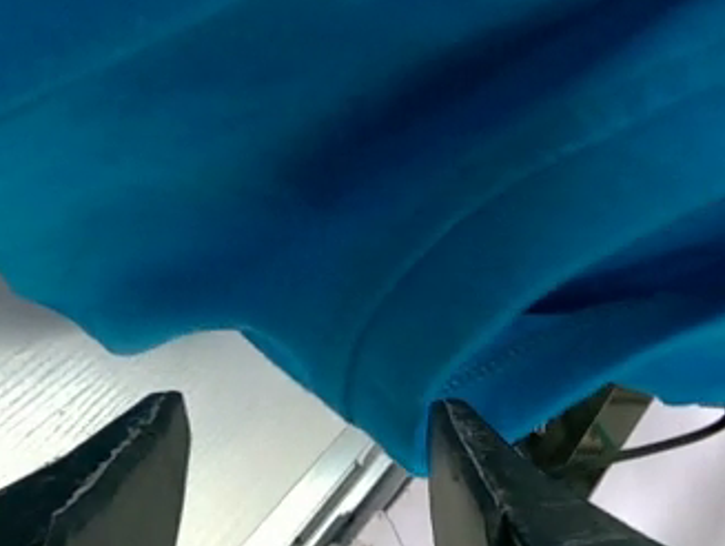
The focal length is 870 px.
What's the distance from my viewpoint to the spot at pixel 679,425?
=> 62.3 centimetres
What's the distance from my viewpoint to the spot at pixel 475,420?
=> 12.8 centimetres
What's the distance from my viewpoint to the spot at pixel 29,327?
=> 34.2 centimetres
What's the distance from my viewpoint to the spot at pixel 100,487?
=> 9.9 centimetres
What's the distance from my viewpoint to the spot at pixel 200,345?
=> 38.8 centimetres
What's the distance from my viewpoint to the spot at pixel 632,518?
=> 58.1 centimetres
